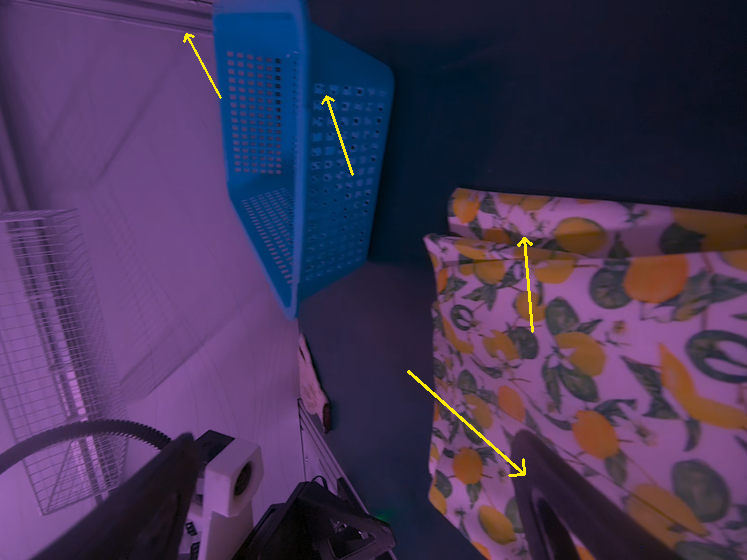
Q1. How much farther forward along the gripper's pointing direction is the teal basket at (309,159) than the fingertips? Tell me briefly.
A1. Roughly 192 millimetres.

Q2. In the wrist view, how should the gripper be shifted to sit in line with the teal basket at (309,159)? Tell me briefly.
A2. That's 29 millimetres left and 51 millimetres up.

